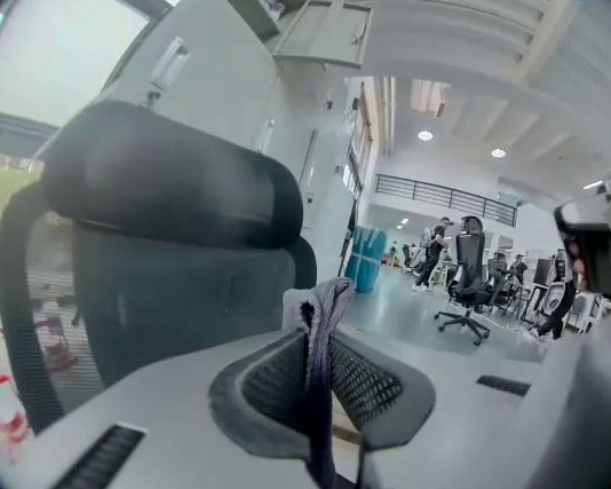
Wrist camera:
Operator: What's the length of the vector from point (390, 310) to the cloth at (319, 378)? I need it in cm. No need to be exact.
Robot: About 224 centimeters, straight-line.
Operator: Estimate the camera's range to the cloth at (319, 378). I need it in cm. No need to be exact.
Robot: I'd estimate 9 centimeters.
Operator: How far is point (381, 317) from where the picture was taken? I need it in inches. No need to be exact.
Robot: Approximately 67 inches.
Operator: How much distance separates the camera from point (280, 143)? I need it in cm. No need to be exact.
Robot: The camera is 52 centimeters from point (280, 143).
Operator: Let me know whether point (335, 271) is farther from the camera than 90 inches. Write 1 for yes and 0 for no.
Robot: 0
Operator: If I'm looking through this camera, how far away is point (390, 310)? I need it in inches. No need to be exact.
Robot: The depth is 76 inches.
